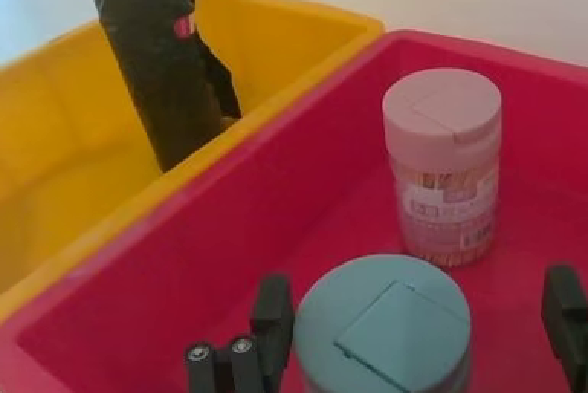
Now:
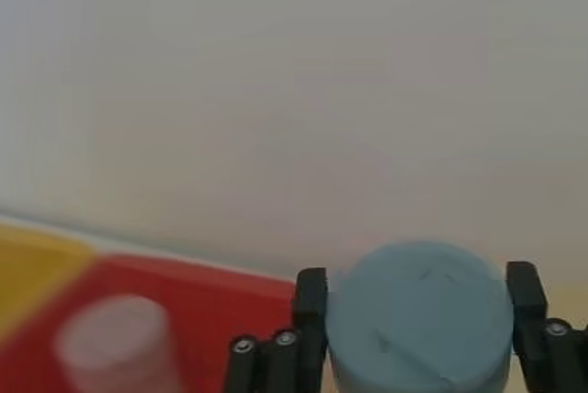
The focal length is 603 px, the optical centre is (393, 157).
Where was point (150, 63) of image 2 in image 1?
out of view
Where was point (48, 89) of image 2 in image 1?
out of view
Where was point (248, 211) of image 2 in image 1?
[551, 7]
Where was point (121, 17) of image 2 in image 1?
out of view
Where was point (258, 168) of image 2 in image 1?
out of view
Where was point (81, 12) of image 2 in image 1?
out of view
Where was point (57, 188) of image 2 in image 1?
out of view
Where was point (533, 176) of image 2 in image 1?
out of view
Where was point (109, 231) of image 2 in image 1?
hidden
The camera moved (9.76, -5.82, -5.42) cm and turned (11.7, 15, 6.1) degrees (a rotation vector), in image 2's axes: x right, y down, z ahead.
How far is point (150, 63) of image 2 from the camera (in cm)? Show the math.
Match in image 1: out of view, so can't triangulate
Depth ~ 40.3 cm
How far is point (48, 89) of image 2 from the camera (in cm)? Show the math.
Match in image 1: out of view, so can't triangulate
Depth ~ 45.6 cm
